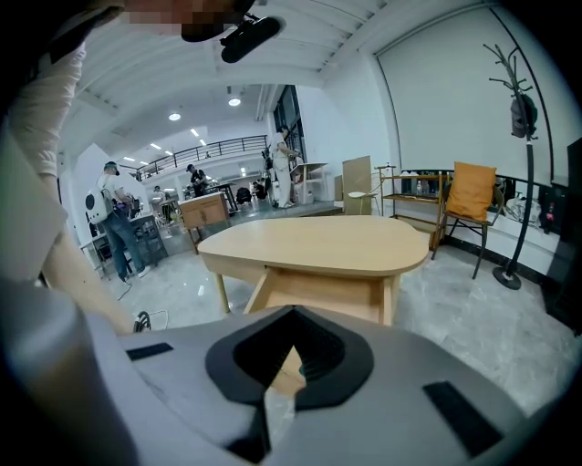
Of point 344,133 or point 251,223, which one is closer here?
point 251,223

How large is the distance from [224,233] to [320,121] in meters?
3.081

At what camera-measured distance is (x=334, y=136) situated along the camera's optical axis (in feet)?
7.359

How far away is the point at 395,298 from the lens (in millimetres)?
316

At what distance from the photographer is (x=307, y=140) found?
3.179 meters

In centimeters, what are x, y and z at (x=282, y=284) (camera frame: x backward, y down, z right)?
(-44.5, 17.2, -2.9)

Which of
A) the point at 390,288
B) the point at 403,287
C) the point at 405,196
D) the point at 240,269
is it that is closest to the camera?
the point at 390,288

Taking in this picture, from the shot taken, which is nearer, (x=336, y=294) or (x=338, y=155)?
(x=336, y=294)

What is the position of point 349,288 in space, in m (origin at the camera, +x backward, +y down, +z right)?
(-0.365, 0.162, 0.171)

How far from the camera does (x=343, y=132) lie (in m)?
2.006

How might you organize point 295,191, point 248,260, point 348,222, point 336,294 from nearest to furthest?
point 336,294, point 248,260, point 348,222, point 295,191

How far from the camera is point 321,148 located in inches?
108.57

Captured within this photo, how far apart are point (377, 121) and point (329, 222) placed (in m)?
1.857

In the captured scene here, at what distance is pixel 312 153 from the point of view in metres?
3.177

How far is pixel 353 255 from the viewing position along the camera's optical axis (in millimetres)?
340

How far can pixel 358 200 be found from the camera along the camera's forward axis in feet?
6.721

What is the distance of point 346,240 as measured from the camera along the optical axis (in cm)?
43.9

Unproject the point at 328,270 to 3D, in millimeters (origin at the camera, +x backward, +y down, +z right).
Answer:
(-314, 89, 90)

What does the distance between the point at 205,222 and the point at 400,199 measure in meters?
2.360

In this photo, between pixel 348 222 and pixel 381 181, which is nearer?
pixel 348 222

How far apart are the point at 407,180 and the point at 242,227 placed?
2246 mm

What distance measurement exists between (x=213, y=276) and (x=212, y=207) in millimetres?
958

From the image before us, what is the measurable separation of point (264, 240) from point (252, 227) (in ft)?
0.958
